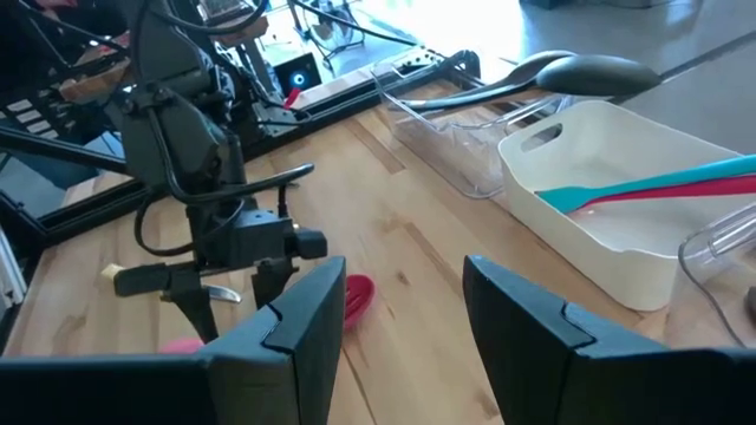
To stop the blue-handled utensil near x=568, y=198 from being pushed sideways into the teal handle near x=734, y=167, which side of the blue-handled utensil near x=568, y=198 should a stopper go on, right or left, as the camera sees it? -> right
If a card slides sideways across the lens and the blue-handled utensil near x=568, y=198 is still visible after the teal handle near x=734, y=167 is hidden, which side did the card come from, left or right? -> right
